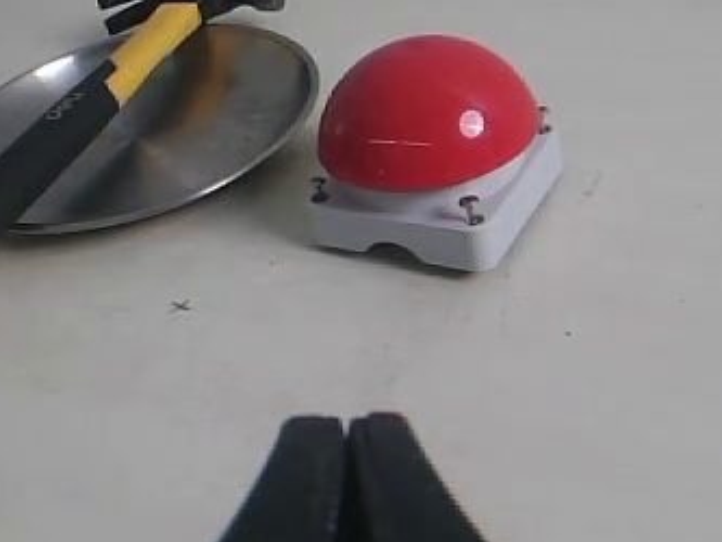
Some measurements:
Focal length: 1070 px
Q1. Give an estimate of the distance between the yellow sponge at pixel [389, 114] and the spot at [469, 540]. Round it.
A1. no yellow sponge in view

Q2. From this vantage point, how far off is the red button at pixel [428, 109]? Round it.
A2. 0.41m

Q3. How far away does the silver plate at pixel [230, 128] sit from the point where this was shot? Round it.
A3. 0.55m

